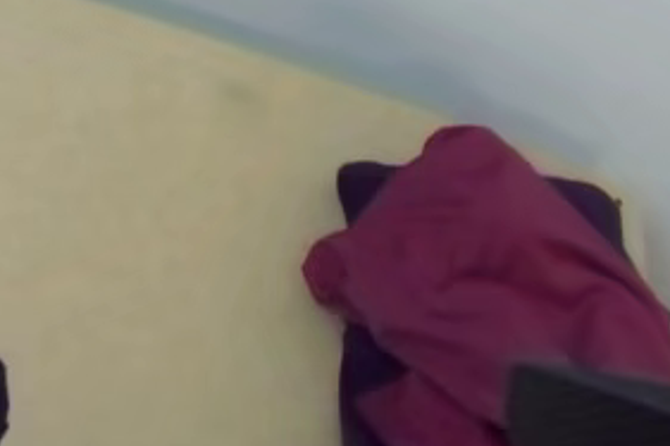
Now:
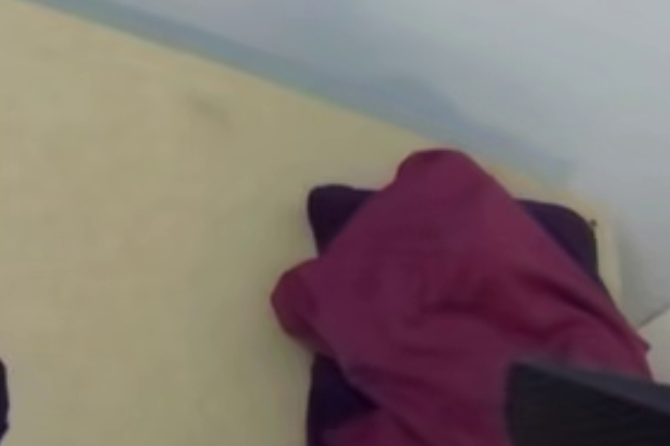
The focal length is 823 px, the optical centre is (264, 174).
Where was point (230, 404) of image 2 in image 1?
[262, 372]
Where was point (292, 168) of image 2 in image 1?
[320, 146]
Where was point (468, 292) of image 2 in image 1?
[493, 258]
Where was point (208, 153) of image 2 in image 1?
[238, 133]
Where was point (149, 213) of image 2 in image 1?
[180, 190]
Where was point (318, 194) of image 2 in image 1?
[347, 170]
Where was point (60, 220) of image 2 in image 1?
[95, 197]
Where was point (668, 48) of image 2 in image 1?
out of view
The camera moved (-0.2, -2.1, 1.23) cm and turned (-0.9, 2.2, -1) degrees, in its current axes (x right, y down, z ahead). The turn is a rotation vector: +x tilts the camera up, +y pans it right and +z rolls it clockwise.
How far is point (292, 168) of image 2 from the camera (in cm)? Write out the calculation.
Same point in image 1: (320, 146)
Lens distortion: small
Without the rotation = (320, 146) rotated by (0.9, -2.2, 1) degrees = (289, 134)
Disparity in y = 134 - 168 = -34 px
Pixels from centre = 134 - 174 = -40 px
Depth = (focal length × move down - pixels from centre × move ahead) / disparity = (823 × (-2.1) - (-40) × 1.23) / (-34) = (-1728.3 - (-49.2)) / (-34) = -1679.1 / (-34) = 49.4 cm
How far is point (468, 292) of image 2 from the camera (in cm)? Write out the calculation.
Same point in image 1: (493, 258)
Lens distortion: too large to triangulate
Estimated depth ≈ 40.8 cm
